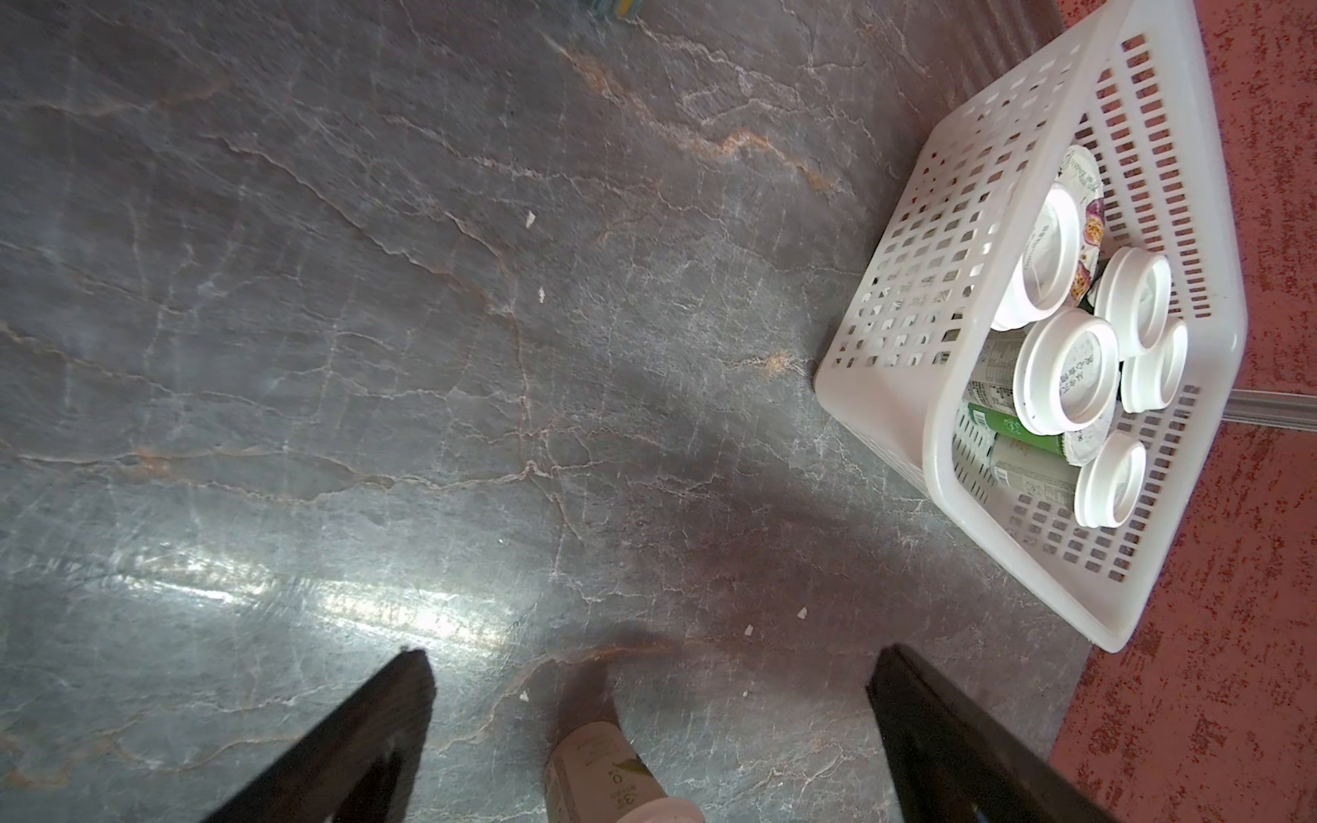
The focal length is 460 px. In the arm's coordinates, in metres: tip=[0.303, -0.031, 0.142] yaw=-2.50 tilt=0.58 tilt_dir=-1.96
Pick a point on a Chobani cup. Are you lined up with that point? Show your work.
Chobani cup: at (601, 786)
Spot straight below the gripper: (509, 479)
Offset right in the picture ≈ 0.024 m
Offset up in the picture ≈ -0.129 m
Picture right, in the arm's axes = (cos(yaw), sin(yaw)) = (cos(-2.50), sin(-2.50)) = (-0.801, -0.598)
Picture up, in the arm's axes = (-sin(yaw), cos(yaw)) = (0.598, -0.801)
Move = offset right × picture right + offset up × picture up = 0.024 × (-0.801, -0.598) + (-0.129) × (0.598, -0.801) = (-0.096, 0.089) m
Goal = tip + move = (0.303, -0.031) + (-0.096, 0.089) = (0.207, 0.058) m
Distance to move = √((-0.096)² + 0.089²) = 0.131 m
Lined up (within 0.02 m)? 0.131 ≥ 0.02, so no
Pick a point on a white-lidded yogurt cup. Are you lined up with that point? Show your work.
White-lidded yogurt cup: at (1045, 267)
Spot straight below the gripper: (509, 479)
Offset right in the picture ≈ 0.273 m
Offset up in the picture ≈ 0.092 m
Picture right, in the arm's axes = (cos(yaw), sin(yaw)) = (cos(-2.50), sin(-2.50)) = (-0.801, -0.598)
Picture up, in the arm's axes = (-sin(yaw), cos(yaw)) = (0.598, -0.801)
Move = offset right × picture right + offset up × picture up = 0.273 × (-0.801, -0.598) + 0.092 × (0.598, -0.801) = (-0.164, -0.237) m
Goal = tip + move = (0.303, -0.031) + (-0.164, -0.237) = (0.139, -0.268) m
Distance to move = √((-0.164)² + (-0.237)²) = 0.288 m
Lined up (within 0.02 m)? 0.288 ≥ 0.02, so no
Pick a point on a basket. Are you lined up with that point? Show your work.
Basket: at (1113, 90)
Spot straight below the gripper: (509, 479)
Offset right in the picture ≈ 0.322 m
Offset up in the picture ≈ 0.182 m
Picture right, in the arm's axes = (cos(yaw), sin(yaw)) = (cos(-2.50), sin(-2.50)) = (-0.801, -0.598)
Picture up, in the arm's axes = (-sin(yaw), cos(yaw)) = (0.598, -0.801)
Move = offset right × picture right + offset up × picture up = 0.322 × (-0.801, -0.598) + 0.182 × (0.598, -0.801) = (-0.149, -0.338) m
Goal = tip + move = (0.303, -0.031) + (-0.149, -0.338) = (0.154, -0.369) m
Distance to move = √((-0.149)² + (-0.338)²) = 0.369 m
Lined up (within 0.02 m)? 0.369 ≥ 0.02, so no
